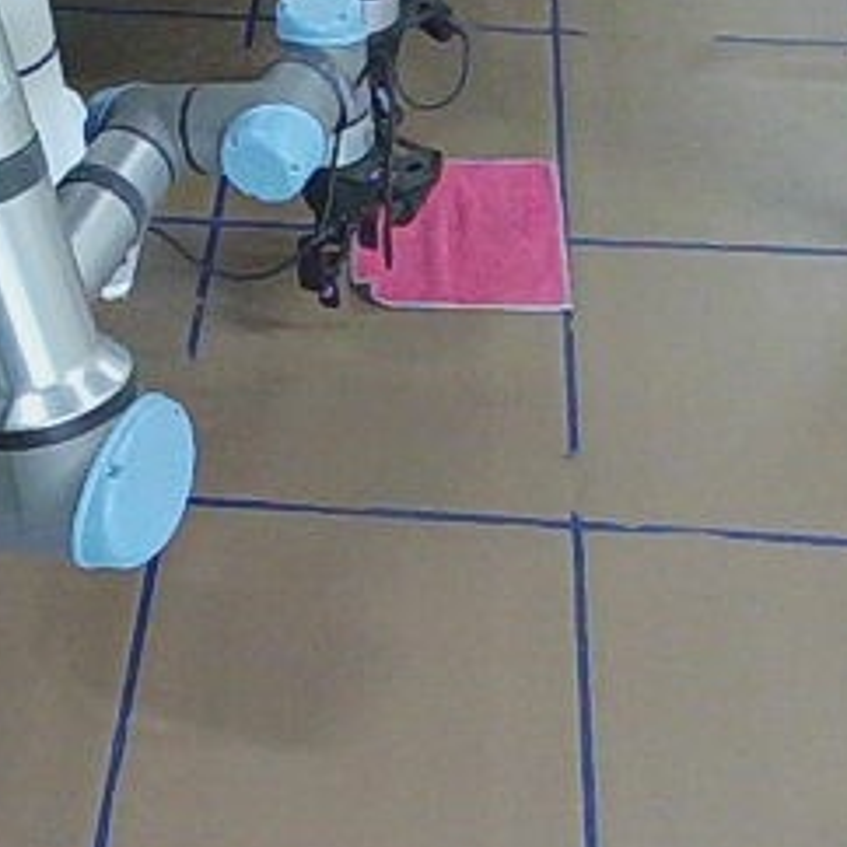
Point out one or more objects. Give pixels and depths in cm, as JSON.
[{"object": "pink towel with white trim", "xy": [491, 232], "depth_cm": 146.4}]
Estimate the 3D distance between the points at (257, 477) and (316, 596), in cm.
15.2
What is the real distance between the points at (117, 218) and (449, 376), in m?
0.43
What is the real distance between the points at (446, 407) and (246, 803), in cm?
46.9
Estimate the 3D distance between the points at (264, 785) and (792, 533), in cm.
55.8
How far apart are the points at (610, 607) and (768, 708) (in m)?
0.16
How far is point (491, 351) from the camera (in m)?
1.36
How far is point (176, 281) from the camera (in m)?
1.42
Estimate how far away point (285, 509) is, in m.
1.24
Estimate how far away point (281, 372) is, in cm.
134.8
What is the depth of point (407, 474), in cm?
126.6
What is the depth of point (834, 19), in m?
1.71
